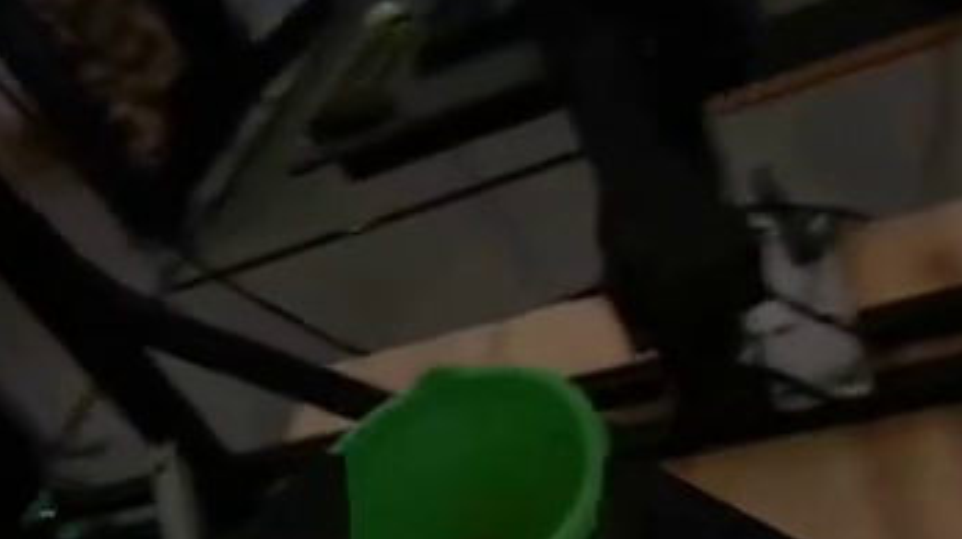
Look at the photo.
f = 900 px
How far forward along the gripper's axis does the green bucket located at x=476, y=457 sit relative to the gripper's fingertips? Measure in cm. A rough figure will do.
37 cm
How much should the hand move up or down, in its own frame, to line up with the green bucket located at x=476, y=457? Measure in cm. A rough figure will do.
down: 19 cm
